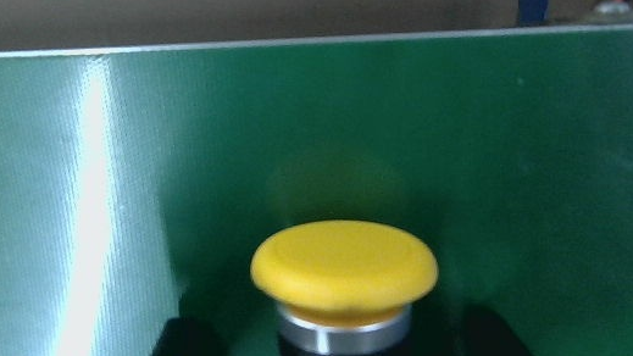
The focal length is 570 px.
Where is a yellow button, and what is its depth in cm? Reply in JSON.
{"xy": [338, 272], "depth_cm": 11.1}
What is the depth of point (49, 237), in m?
0.142
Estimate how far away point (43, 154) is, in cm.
14.0
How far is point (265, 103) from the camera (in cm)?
13.5
